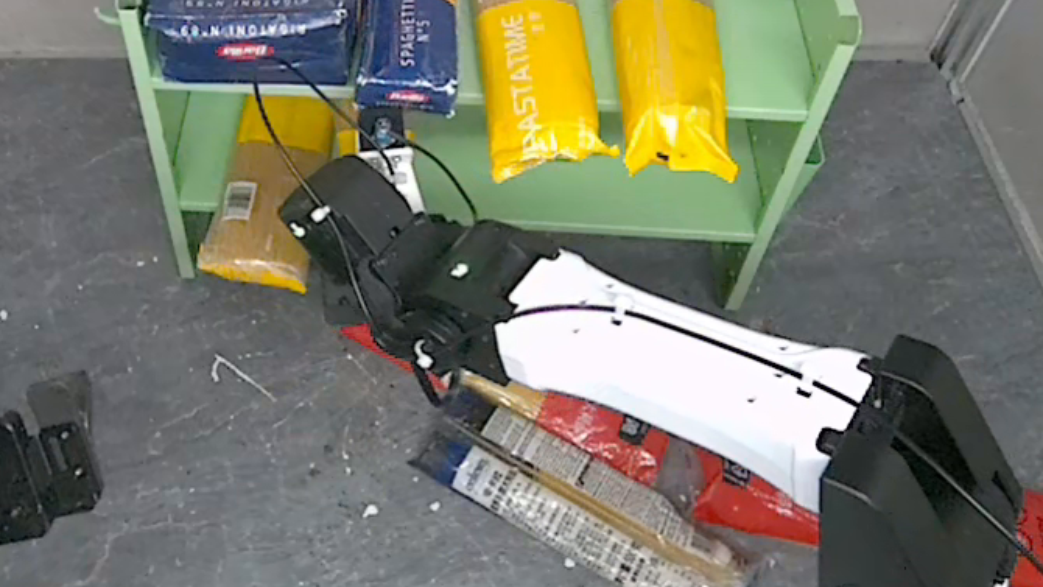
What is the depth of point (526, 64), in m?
0.80
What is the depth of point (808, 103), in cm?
81.6
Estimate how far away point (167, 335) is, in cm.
101.9
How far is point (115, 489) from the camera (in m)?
0.92
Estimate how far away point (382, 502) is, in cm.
92.0
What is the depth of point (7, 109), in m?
1.19
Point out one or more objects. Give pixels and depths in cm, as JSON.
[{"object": "yellow spaghetti bag with lettering", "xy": [542, 100], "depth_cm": 78.7}, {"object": "yellow spaghetti bag", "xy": [673, 78], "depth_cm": 80.0}]
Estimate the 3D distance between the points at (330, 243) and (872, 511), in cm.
32.0
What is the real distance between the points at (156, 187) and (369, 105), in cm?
24.1
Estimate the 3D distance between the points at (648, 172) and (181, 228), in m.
0.41
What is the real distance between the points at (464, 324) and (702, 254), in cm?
51.1
